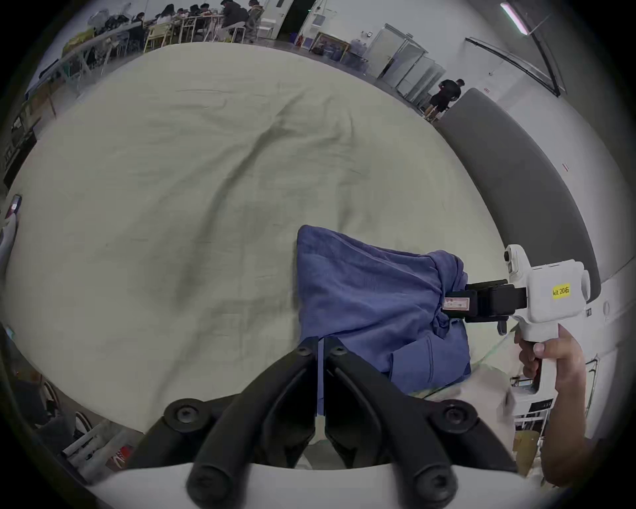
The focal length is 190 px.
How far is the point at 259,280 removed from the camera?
172 millimetres

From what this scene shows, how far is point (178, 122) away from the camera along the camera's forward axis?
19.6cm

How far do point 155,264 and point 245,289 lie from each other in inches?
3.64

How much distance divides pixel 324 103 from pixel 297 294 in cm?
47.4

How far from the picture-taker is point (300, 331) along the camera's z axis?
0.558 ft

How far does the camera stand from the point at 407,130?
1.888 feet

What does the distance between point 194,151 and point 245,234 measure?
0.483 feet

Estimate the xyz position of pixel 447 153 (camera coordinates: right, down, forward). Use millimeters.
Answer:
(686, -542, 755)

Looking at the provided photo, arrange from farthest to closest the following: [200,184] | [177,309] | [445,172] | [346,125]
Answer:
[445,172]
[346,125]
[200,184]
[177,309]

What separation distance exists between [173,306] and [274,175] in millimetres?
191

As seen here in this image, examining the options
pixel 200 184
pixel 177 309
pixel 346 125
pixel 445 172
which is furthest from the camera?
pixel 445 172

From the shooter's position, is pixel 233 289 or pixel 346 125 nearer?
pixel 233 289

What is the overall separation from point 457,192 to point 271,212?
66.7cm

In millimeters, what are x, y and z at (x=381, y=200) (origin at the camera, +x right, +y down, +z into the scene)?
(106, -92, 296)

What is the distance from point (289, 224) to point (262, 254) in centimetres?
4.8

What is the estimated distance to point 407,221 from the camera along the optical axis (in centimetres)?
30.6

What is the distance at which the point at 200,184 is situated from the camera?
0.181 metres

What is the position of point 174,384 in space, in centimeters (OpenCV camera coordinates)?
(-12.1, 11.0, 10.3)

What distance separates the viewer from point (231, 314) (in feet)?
0.492

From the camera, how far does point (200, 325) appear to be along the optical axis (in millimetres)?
135

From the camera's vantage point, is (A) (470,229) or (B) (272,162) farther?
(A) (470,229)

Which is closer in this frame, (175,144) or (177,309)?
(177,309)

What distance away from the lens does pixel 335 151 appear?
0.301 meters
